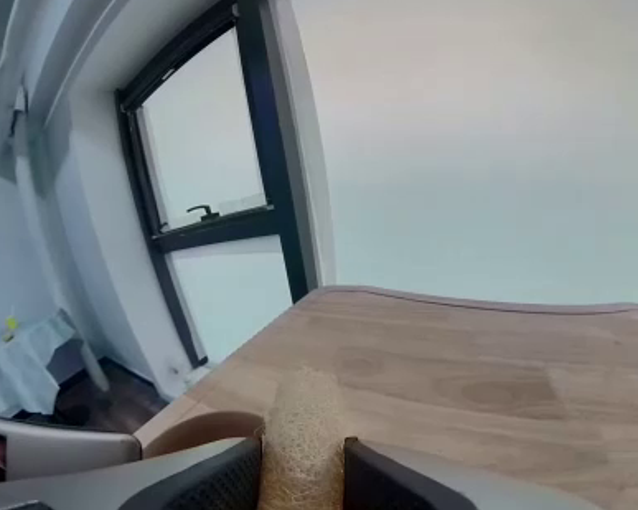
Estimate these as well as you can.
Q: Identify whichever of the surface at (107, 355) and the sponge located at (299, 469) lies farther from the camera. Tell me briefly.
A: Farther: the surface at (107, 355)
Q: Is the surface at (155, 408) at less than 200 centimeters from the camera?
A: Yes.
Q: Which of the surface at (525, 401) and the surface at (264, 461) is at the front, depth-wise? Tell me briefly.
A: The surface at (264, 461) is the nearer one.
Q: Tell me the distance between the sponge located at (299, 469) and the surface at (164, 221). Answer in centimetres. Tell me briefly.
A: approx 141.5 centimeters
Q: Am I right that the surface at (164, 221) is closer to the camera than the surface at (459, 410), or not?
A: No.
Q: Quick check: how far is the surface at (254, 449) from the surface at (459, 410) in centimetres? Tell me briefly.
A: Just about 17.6 centimeters.
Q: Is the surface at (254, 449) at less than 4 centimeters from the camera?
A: No.
